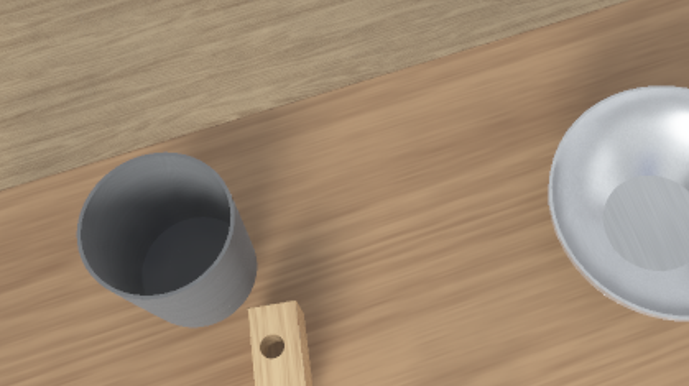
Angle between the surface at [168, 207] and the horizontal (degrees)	86°
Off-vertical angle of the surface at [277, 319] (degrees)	90°
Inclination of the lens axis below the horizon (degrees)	67°
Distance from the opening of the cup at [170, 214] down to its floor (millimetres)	96 millimetres
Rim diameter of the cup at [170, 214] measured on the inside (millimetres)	92 millimetres
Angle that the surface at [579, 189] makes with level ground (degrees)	37°
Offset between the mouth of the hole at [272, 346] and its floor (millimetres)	24 millimetres
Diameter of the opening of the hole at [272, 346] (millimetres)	16 millimetres
